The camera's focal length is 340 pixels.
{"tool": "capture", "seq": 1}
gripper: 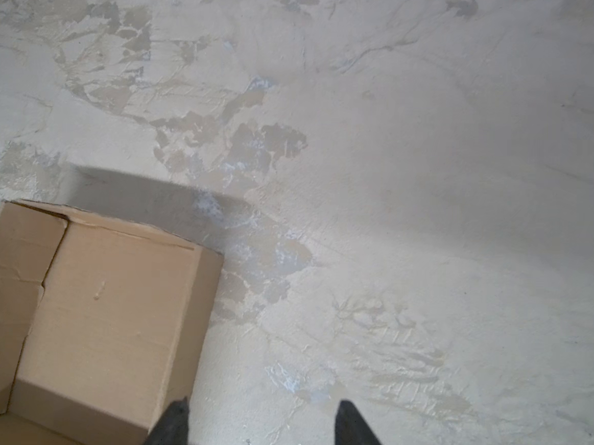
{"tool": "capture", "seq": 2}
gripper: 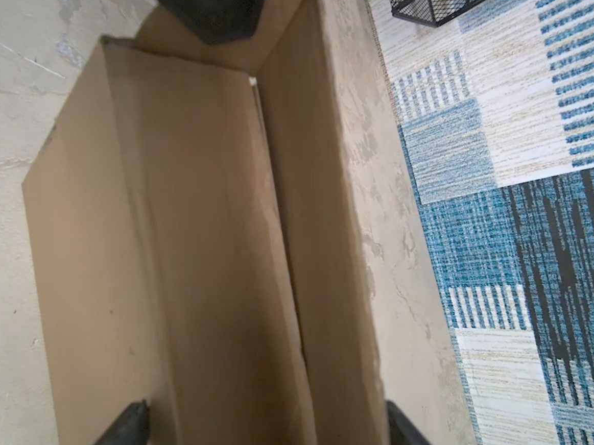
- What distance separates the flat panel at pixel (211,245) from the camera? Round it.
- 9cm.
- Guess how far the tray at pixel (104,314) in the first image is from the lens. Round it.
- 26cm.
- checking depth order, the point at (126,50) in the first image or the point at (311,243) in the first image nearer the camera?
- The point at (311,243) in the first image.
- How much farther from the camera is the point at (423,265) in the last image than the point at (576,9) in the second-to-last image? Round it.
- 29cm.
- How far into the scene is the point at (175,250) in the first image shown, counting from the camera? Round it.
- 26cm.
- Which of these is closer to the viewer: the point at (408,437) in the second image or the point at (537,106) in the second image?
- The point at (408,437) in the second image.
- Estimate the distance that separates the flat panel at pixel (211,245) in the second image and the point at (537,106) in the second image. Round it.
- 55cm.
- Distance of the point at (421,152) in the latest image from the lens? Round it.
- 60cm.
